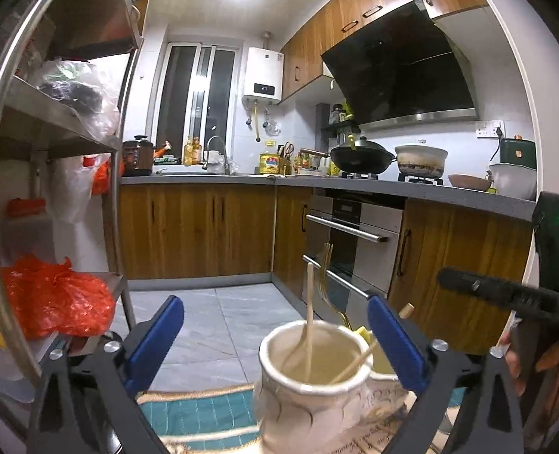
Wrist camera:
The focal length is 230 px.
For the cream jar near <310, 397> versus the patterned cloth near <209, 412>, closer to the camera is the cream jar.
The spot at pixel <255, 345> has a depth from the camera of 1015 millimetres.
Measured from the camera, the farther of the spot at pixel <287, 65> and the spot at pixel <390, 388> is the spot at pixel <287, 65>.
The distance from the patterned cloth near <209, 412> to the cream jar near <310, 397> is 704 millimetres.
